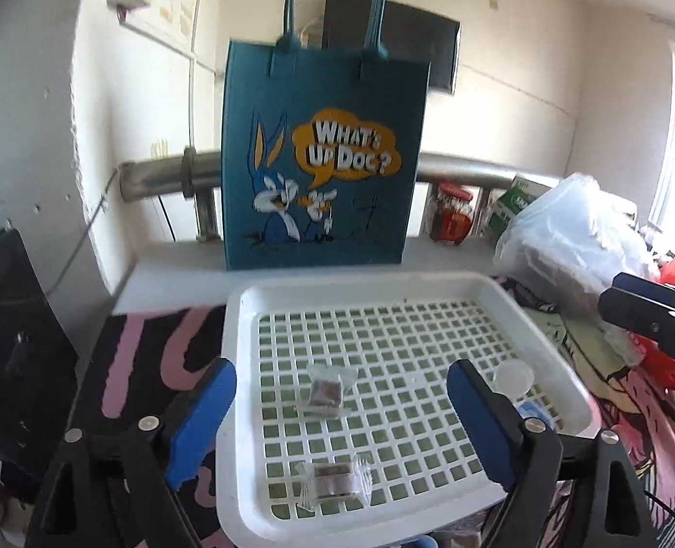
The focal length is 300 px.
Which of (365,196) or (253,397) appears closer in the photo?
(253,397)

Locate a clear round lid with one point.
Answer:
[513,377]

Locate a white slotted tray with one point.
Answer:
[236,391]

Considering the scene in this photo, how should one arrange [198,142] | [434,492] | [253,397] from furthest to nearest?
[198,142] > [253,397] > [434,492]

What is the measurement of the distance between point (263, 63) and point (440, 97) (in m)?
1.505

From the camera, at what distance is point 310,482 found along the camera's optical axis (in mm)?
149

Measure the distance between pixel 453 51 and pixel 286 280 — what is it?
1633 mm

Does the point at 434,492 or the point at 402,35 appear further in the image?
the point at 402,35

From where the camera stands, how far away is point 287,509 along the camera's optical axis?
0.143 metres

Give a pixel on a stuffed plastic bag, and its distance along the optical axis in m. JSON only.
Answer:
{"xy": [571, 236], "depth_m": 0.358}

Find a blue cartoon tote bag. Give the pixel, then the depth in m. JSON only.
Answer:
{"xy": [323, 159], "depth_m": 0.357}

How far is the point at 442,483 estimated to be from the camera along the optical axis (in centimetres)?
16.1

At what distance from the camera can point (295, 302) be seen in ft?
1.013

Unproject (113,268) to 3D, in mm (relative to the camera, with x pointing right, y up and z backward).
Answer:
(-311, 9, -329)

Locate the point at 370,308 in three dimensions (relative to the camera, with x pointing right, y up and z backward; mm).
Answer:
(36, -37, -320)

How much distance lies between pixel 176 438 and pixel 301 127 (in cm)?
34.7

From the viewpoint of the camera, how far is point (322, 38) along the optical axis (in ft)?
3.457

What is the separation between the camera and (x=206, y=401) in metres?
0.082

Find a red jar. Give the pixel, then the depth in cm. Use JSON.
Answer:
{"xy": [450, 211], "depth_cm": 47.8}

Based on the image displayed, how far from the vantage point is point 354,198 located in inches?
15.38

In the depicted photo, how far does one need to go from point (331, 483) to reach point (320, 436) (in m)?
0.046

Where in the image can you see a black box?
[2, 333]

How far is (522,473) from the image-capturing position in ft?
0.159
